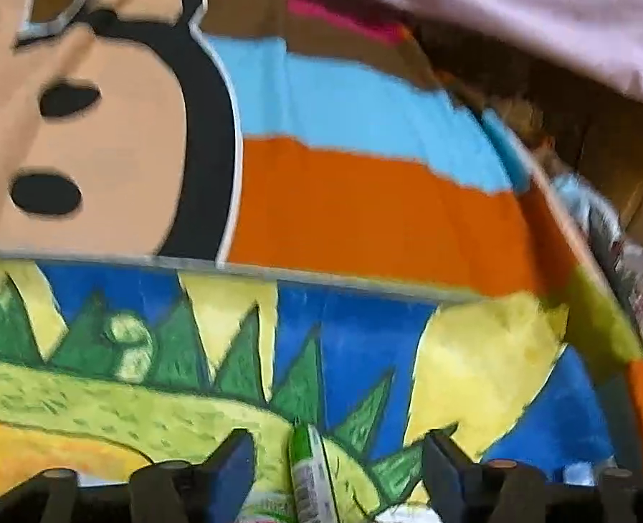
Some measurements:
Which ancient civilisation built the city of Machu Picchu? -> The Inca civilisation
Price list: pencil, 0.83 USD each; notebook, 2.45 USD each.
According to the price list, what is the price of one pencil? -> 0.83 USD
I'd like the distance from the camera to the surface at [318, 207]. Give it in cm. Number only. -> 33.3
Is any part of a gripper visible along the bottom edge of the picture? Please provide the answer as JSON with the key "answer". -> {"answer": "yes"}
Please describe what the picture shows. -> The picture shows dark gripper parts beside a slim green and white item, above a brightly coloured illustrated surface and a fabric with a cartoon face and broad bands of colour.
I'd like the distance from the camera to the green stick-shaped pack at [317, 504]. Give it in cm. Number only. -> 20.6
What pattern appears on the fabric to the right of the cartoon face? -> It has broad stripes in colours such as brown, light blue and orange.
